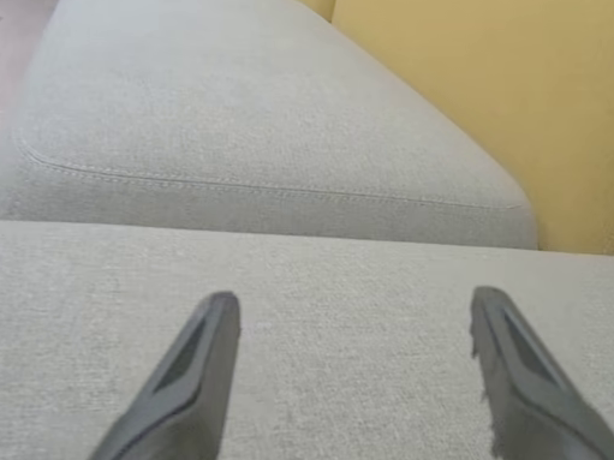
### Estimate the distance between the camera and the bare seat at pixel (355, 302).
Approximately 0.312m

### Between the point at (97, 203) and the point at (463, 231), which is nearer the lens?
The point at (97, 203)

### What depth would a depth sensor at the camera report for the point at (17, 196)?
Approximately 0.492m

### Find out if the point at (294, 17) is farther than 1.7m from the camera
Yes or no?
No

### Need depth of the point at (167, 308) from the camera.
Approximately 0.278m

### How far is the point at (33, 37) beyond the point at (64, 370) as seen from the camera?
Approximately 1.724m

